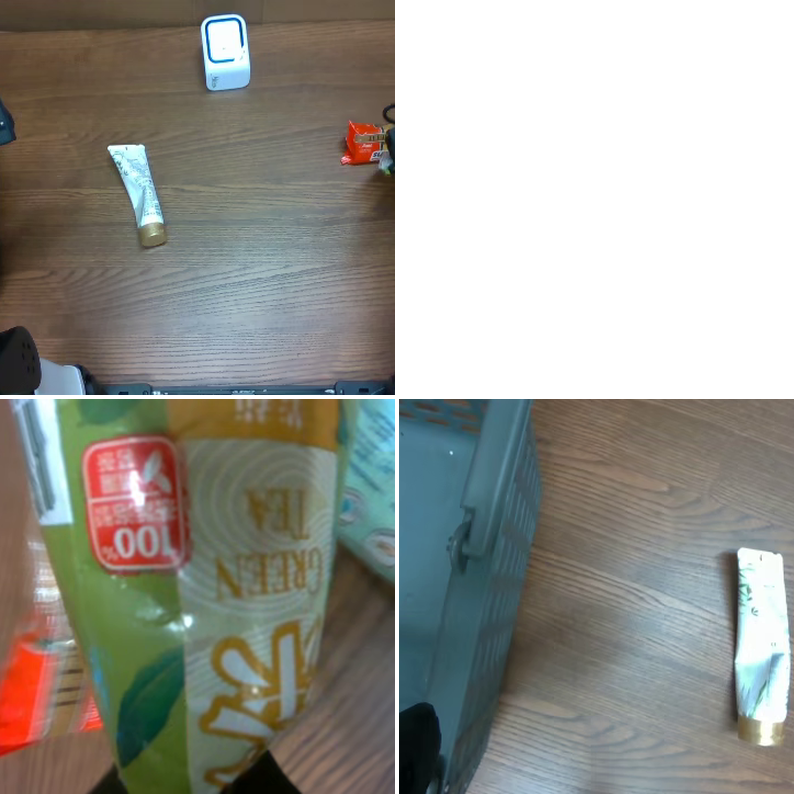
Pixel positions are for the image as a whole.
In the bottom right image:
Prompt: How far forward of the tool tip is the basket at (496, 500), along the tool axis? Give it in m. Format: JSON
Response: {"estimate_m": 0.078}

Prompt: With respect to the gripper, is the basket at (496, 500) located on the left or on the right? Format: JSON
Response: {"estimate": "left"}

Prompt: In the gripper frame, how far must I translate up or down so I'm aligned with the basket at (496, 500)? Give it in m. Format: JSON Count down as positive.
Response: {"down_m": -0.040}

